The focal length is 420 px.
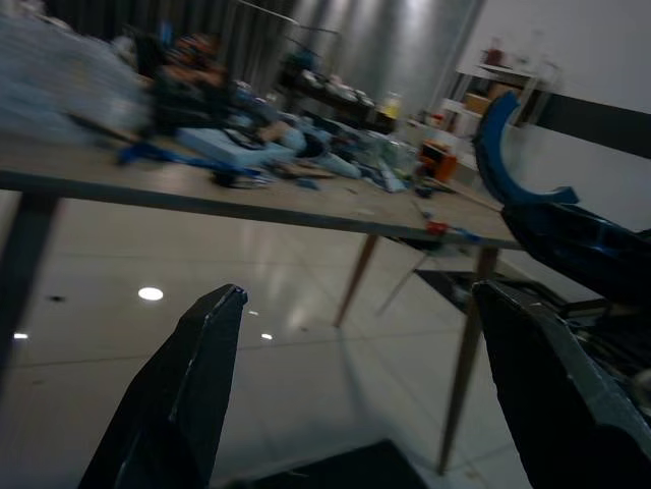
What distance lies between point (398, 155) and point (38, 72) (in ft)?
2.130

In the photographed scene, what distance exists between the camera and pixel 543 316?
83mm

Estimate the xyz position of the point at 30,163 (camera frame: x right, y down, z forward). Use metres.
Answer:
(-0.298, -0.078, 0.405)

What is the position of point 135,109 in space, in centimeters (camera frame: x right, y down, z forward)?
(-28.2, -19.2, 59.5)

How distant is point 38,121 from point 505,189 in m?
0.484

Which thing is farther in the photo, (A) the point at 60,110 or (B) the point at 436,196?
(B) the point at 436,196

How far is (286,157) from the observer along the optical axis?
0.749 metres

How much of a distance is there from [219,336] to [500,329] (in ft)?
0.210

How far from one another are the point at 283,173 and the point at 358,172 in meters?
0.214

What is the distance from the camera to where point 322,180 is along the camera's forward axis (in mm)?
723

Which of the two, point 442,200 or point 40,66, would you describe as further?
point 442,200

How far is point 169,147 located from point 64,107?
0.446 feet

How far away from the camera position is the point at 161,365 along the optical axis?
77mm

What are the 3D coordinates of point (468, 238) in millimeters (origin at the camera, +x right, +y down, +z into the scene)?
(239, -5, 712)

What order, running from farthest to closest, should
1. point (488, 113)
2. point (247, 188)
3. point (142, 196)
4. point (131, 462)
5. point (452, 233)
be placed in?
point (452, 233), point (247, 188), point (142, 196), point (488, 113), point (131, 462)

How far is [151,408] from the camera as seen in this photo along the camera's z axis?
6.8cm

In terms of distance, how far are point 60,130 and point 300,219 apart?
0.293 m

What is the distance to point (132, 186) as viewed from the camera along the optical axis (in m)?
0.434

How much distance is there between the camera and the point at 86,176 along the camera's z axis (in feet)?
1.375

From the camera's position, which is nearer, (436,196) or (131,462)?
(131,462)

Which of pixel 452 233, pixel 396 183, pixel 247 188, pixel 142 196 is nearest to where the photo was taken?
pixel 142 196

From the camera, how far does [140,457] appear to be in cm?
6.3

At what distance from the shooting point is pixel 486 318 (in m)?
0.103
